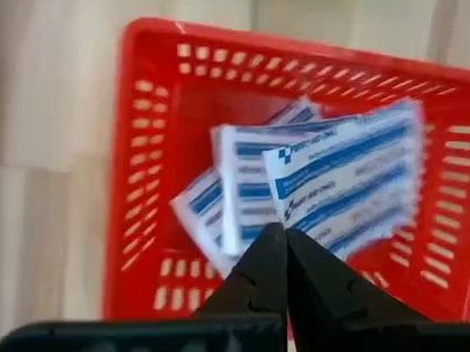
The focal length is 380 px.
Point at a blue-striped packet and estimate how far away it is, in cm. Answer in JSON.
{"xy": [345, 173], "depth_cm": 16.7}
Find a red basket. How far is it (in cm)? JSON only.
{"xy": [208, 77], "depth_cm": 17.0}
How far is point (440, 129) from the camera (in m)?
0.178
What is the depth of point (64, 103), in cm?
17.6
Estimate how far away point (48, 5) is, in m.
0.169
